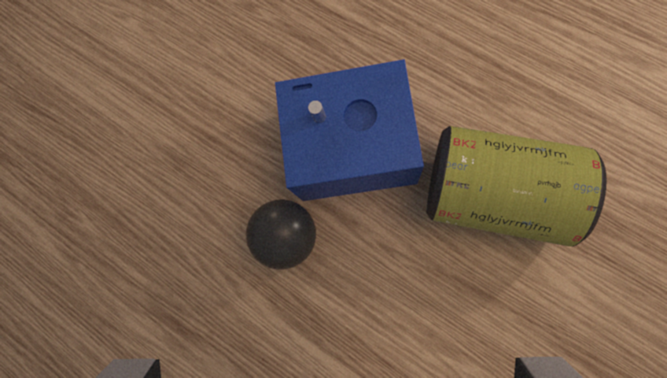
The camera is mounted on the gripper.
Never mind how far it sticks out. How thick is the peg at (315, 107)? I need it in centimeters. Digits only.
1.0
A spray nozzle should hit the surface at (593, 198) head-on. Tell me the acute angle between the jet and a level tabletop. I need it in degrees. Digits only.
77
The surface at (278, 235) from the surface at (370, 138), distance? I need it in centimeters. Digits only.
9.9
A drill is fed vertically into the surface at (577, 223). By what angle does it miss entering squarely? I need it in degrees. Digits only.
42
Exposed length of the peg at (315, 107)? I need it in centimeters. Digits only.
2.1
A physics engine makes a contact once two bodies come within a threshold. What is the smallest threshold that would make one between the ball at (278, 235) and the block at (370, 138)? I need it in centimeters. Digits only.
0.5
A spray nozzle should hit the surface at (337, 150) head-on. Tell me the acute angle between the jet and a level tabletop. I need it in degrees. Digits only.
90
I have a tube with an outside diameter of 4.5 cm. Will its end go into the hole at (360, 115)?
Nope.
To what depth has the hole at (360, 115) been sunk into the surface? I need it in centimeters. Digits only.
0.6
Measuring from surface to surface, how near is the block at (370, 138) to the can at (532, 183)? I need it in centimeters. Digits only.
1.0
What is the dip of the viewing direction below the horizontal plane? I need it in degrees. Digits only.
77
